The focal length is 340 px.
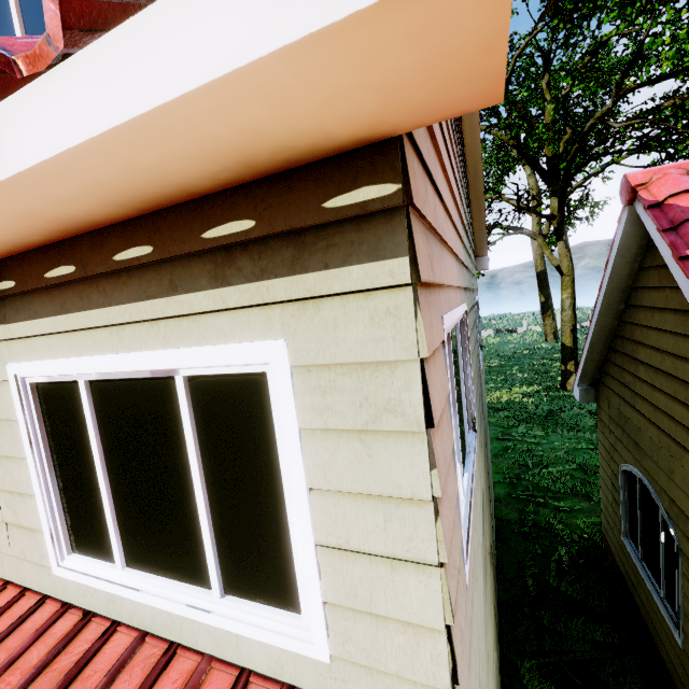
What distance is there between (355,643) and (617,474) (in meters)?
6.59

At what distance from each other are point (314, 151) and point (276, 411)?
974 mm

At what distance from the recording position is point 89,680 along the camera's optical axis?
1.76 m

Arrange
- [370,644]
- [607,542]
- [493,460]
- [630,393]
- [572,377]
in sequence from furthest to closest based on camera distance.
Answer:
[572,377]
[493,460]
[607,542]
[630,393]
[370,644]

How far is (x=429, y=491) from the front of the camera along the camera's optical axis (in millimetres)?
1191

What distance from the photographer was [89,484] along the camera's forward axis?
2.05 meters

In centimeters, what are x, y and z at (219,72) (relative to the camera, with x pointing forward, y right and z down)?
(72, -26, -57)

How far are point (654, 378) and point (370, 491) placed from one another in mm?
4940

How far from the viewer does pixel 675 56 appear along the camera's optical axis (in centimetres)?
1015

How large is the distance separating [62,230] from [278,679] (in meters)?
2.32

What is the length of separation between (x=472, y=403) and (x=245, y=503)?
2.54 metres

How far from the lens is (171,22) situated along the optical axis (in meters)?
0.74

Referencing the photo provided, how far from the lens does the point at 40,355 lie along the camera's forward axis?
1965 millimetres

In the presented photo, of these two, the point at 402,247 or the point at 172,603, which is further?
the point at 172,603

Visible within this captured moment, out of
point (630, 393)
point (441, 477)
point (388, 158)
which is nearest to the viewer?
point (388, 158)

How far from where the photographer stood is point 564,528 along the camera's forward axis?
773 centimetres

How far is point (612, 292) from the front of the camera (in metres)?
5.03

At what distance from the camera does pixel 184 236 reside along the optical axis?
144cm

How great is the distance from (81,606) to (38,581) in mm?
465

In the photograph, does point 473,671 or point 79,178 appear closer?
point 79,178

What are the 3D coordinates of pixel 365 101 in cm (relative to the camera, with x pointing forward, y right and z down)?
(87, 5, -61)

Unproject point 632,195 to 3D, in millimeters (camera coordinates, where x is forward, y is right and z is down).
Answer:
(3799, 3176, -1644)

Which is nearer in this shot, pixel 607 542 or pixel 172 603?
pixel 172 603
